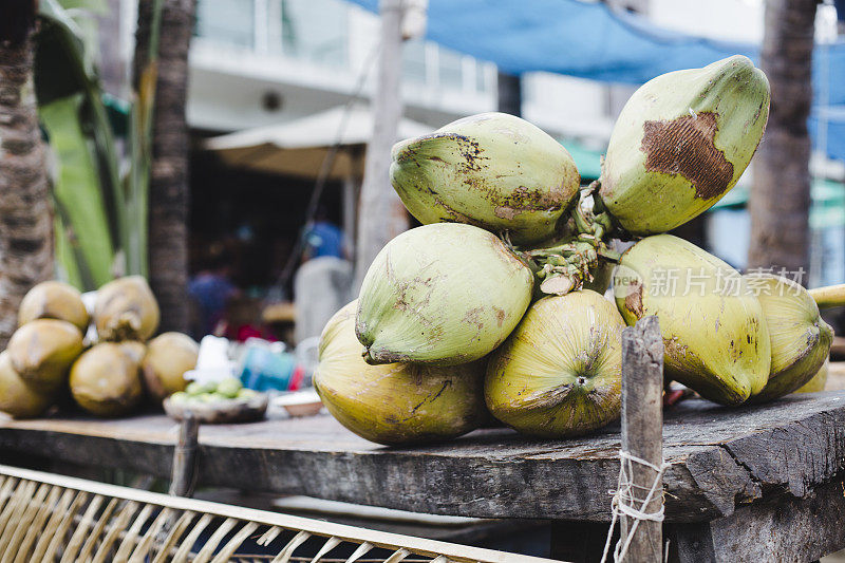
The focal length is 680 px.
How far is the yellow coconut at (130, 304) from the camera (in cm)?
265.0
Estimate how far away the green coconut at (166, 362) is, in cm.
258.2
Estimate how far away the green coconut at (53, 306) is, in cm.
261.9
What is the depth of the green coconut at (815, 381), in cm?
156.2
